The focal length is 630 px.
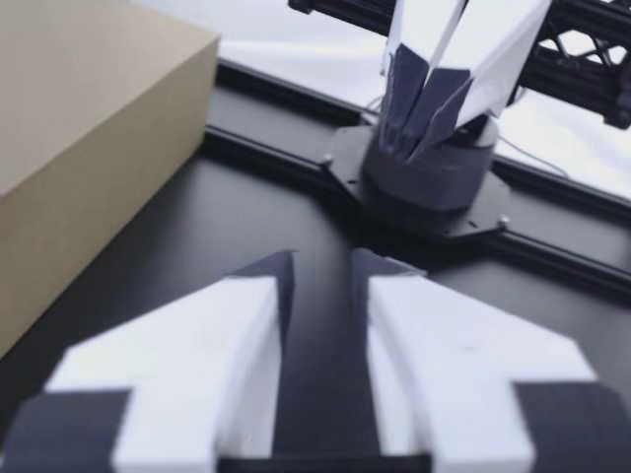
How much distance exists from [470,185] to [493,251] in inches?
2.81

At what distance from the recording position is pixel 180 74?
0.52 meters

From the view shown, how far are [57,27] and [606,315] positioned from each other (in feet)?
1.78

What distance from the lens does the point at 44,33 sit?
482 mm

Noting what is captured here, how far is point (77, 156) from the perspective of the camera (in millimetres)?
395

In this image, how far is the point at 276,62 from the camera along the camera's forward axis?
33.72 inches

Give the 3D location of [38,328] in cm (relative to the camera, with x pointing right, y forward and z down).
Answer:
(-19.9, 42.1, 6.4)

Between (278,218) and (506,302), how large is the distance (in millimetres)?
222

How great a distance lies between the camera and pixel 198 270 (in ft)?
1.66

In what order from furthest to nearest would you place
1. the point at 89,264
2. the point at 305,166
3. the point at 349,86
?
the point at 349,86 > the point at 305,166 > the point at 89,264

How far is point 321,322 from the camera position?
1.623 ft

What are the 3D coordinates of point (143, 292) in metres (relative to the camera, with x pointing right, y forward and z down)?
(-0.144, 0.472, 0.044)

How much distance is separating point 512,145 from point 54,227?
59.3 centimetres

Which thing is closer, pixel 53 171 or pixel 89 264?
pixel 53 171

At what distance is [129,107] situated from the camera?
0.44 m

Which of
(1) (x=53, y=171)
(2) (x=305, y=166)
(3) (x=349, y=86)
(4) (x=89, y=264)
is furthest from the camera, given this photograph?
(3) (x=349, y=86)

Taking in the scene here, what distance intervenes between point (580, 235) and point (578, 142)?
22.8 centimetres

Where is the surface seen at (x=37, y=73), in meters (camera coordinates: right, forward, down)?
(-0.206, 0.435, -0.111)

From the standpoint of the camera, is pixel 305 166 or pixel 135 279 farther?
pixel 305 166

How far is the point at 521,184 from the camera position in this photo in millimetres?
757

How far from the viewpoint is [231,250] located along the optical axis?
0.54 m

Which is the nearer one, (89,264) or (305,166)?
(89,264)

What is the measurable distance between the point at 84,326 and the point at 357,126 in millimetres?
447
